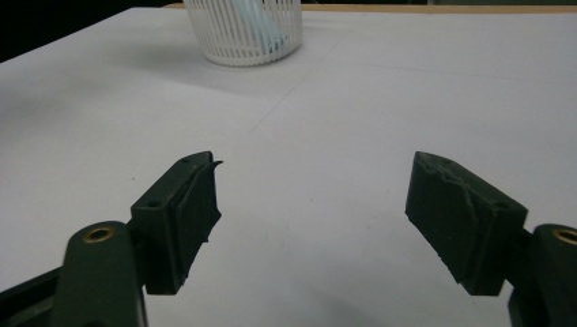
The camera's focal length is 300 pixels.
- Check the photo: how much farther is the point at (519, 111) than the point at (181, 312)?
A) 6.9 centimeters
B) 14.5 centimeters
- A
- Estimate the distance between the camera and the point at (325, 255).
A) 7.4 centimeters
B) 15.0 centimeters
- B
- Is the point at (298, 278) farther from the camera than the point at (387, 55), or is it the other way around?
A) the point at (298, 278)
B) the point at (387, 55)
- B
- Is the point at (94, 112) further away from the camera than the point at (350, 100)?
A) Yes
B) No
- A
